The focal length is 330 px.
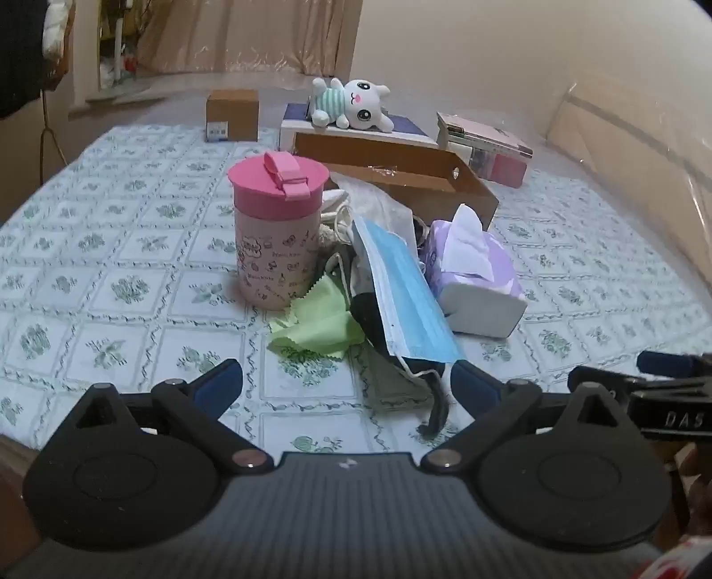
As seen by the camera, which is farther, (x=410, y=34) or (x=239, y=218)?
(x=410, y=34)

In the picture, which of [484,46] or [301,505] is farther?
[484,46]

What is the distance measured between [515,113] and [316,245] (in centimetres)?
177.5

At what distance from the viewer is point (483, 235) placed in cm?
38.5

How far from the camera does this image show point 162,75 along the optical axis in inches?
67.24

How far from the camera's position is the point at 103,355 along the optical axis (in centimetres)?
24.8

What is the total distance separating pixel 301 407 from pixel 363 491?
220 millimetres

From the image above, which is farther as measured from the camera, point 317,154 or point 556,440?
point 317,154

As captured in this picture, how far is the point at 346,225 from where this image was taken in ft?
1.251

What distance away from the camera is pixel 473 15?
113.8cm

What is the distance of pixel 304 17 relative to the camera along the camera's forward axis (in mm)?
1614

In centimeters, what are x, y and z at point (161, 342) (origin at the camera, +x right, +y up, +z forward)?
(-17.5, -5.7, 27.6)

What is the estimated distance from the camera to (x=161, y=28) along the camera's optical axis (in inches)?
57.29

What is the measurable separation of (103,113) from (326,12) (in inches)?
56.58

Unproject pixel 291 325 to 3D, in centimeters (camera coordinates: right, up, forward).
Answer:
(-5.4, -4.2, 31.9)

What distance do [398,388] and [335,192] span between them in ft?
0.716

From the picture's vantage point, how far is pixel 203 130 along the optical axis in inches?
28.70

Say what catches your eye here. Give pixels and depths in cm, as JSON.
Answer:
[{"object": "green cloth", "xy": [316, 325], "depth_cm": 29.6}, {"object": "white plush bunny", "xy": [352, 105], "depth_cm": 64.1}, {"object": "pink lidded cup", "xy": [278, 232], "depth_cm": 28.2}, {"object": "blue face mask", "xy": [407, 299], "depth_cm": 27.2}, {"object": "purple tissue pack", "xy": [474, 280], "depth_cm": 30.6}, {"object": "open cardboard box", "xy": [401, 174], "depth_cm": 65.3}]
